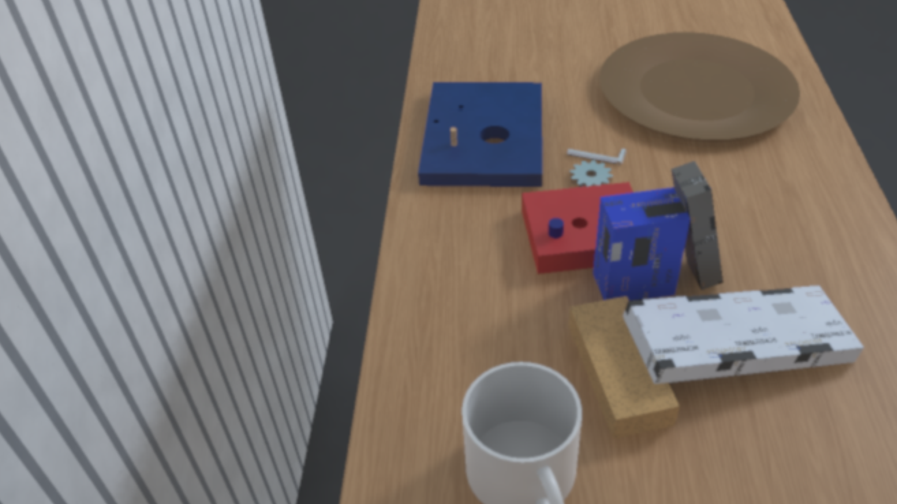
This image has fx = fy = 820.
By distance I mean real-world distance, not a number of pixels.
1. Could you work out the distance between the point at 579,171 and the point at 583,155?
35 millimeters
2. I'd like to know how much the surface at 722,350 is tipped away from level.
9°
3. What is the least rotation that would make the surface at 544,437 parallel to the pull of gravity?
90°
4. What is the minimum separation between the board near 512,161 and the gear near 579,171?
31 millimeters
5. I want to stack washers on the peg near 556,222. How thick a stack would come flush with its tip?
14 millimeters
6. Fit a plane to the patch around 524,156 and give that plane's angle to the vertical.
90°
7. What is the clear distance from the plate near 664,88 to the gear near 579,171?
83 millimeters
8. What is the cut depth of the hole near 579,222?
11 millimeters
